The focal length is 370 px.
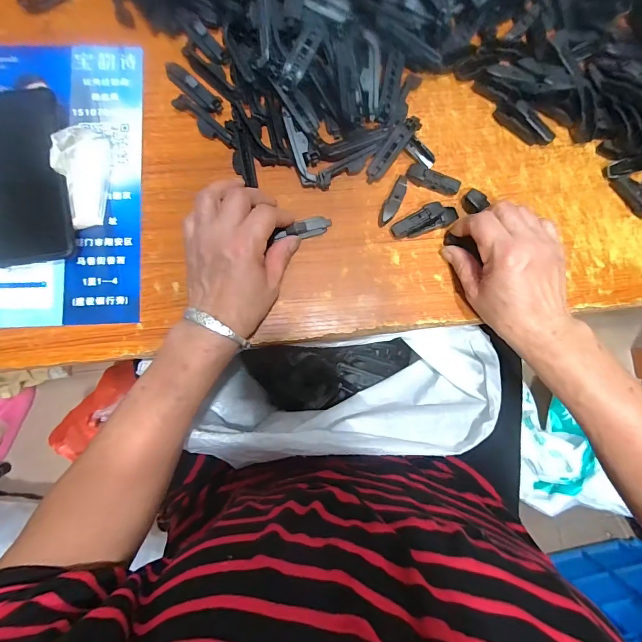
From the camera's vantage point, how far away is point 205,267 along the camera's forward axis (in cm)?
30.7

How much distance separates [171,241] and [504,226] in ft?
0.99

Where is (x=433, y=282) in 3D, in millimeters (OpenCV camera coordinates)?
(112, -38, 368)

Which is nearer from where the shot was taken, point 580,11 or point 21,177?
point 21,177

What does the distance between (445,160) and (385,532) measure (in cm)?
34.7

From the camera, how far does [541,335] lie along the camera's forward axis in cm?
29.9

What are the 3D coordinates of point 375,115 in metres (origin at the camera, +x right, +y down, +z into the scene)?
(0.054, -0.204, 0.366)

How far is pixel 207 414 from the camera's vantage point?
16.94 inches

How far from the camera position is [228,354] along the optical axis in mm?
312

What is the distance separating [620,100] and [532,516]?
0.99 meters

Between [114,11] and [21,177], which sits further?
[114,11]

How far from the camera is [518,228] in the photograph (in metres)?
0.30

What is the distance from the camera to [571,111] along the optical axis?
0.38 m

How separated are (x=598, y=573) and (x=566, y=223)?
35.77 inches

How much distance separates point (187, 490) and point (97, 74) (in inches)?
17.60

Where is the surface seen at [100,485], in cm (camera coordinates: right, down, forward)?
(-15.8, 11.8, 27.3)

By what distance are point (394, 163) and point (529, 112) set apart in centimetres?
14.6

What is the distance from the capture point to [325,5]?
343 millimetres

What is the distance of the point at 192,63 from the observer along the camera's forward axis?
37.8 cm

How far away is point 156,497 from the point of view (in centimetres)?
30.2
